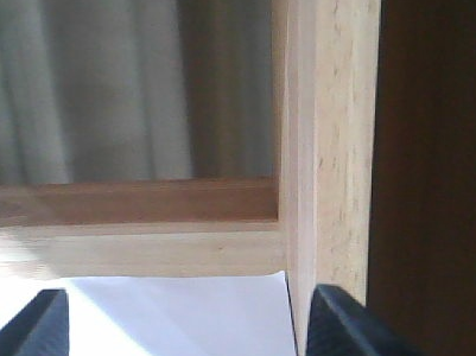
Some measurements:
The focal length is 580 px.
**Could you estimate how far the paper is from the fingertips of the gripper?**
223 millimetres.

